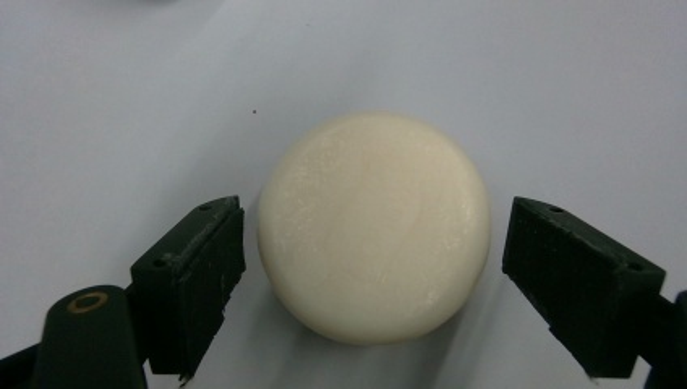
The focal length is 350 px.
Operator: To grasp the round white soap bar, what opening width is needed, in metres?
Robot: about 0.061 meters
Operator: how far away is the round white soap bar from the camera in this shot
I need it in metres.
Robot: about 0.092 meters
